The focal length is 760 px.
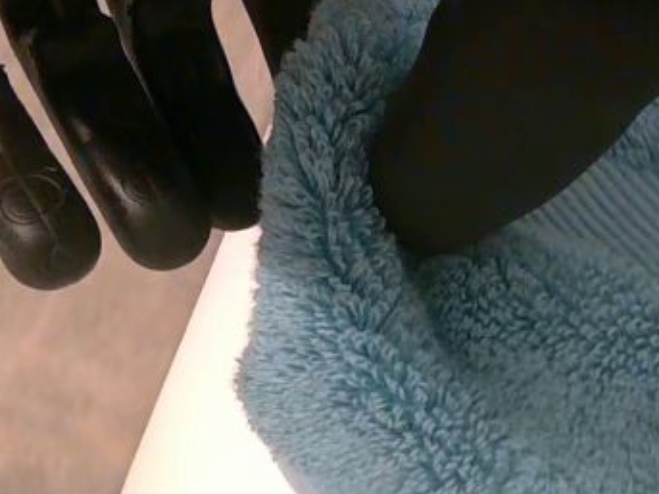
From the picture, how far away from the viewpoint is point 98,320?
0.62m

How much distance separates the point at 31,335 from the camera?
0.60 metres

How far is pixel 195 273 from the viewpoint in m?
0.65

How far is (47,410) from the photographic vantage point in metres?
0.61

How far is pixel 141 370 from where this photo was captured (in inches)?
25.33

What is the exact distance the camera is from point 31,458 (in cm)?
61.1

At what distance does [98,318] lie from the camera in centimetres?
62.0
